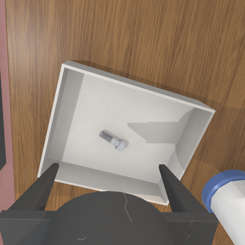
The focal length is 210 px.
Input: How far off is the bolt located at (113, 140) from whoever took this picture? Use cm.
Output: About 28.8 centimeters from the camera.
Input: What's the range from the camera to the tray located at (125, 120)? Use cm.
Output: The depth is 29.2 centimeters.
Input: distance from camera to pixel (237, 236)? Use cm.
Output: Around 27.2 centimeters.
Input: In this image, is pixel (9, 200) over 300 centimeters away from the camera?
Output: No
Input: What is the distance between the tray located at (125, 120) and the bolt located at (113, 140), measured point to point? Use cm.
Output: ~3.3 centimeters
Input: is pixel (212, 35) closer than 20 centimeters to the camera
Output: No
